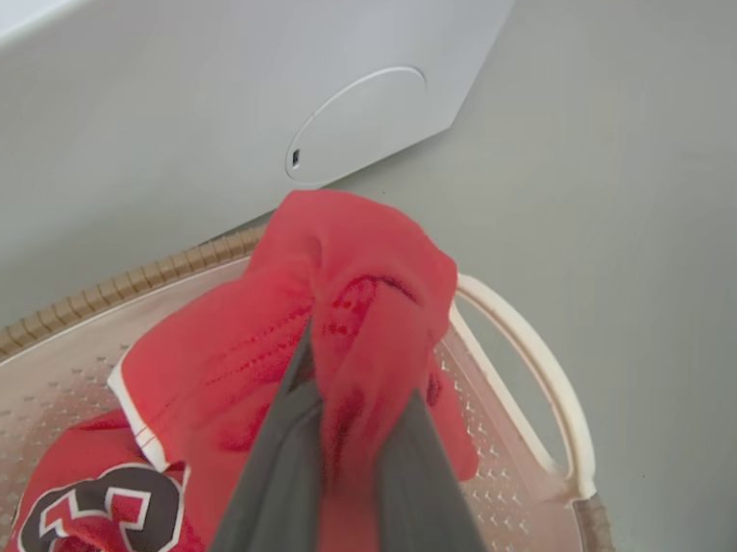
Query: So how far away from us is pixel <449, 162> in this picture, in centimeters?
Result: 44.3 centimeters
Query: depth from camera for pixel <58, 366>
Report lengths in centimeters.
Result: 23.3 centimeters
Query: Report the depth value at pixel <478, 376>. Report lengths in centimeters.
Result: 26.3 centimeters
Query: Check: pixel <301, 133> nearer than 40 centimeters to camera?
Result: Yes
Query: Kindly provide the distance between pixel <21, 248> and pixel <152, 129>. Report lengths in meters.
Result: 0.102 meters
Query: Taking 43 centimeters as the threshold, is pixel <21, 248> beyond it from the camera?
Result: No
